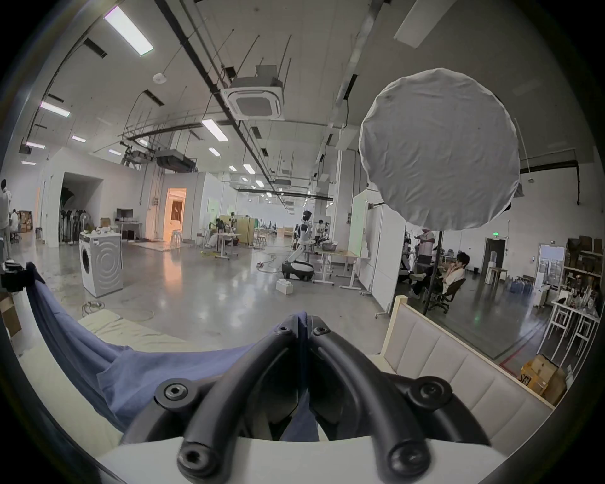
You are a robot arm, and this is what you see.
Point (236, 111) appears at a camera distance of 263.1 centimeters.
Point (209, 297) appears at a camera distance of 243.6 centimeters.
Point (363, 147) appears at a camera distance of 79.3 centimeters.
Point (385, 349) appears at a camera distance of 84.0 centimeters.
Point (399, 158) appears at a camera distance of 71.6 centimeters.
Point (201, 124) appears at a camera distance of 370.1 centimeters.
